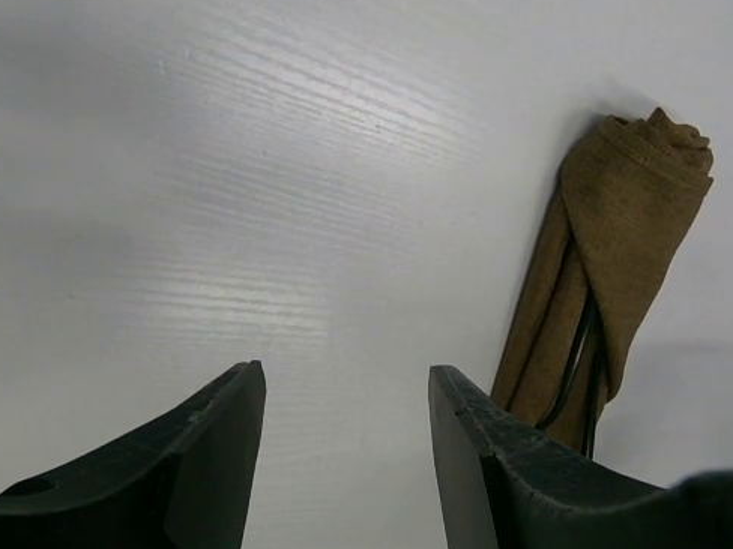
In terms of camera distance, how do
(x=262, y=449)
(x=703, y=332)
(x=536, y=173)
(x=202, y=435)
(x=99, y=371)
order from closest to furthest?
(x=202, y=435) < (x=99, y=371) < (x=262, y=449) < (x=536, y=173) < (x=703, y=332)

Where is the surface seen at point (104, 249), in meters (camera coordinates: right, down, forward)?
(-0.091, -0.008, 0.205)

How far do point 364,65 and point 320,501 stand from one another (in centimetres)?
21.1

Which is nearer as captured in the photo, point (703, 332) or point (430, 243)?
point (430, 243)

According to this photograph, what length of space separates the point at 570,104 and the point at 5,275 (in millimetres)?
250

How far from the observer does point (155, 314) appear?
0.221m

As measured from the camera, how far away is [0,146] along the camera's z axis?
0.589ft

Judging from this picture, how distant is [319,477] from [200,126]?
0.179 m

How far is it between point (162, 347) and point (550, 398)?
0.212 metres

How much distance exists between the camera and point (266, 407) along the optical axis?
0.856 ft

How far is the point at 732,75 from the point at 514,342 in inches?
7.74

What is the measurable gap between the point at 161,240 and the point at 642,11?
0.246m

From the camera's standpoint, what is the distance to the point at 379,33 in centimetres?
22.7

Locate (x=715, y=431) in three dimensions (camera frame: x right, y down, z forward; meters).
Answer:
(0.308, 0.138, 0.505)

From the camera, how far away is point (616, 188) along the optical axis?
282mm

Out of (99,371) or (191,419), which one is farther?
(99,371)

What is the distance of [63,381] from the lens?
213 millimetres

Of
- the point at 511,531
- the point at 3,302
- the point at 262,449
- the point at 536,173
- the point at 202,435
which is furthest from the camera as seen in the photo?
the point at 536,173

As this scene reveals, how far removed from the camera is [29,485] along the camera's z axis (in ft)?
0.245

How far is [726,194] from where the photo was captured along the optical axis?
1.248ft

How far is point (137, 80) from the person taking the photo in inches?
7.56

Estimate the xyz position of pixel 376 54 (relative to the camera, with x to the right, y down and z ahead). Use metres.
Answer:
(0.004, -0.084, 0.229)

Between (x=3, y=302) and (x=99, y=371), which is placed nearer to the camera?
(x=3, y=302)
